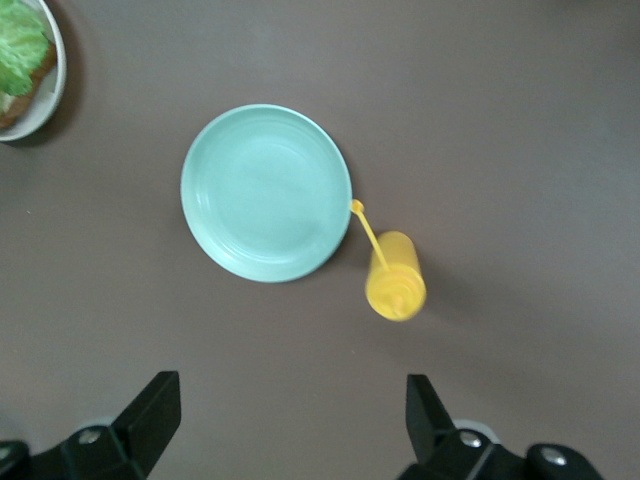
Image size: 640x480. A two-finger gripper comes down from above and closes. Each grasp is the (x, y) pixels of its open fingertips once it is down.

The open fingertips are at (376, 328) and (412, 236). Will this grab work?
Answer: Yes

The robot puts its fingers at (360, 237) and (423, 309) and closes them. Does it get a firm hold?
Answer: Yes

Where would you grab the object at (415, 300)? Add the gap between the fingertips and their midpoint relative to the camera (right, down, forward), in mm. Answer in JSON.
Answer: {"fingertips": [[354, 279], [434, 275]], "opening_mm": 68, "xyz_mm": [62, 31, 333]}

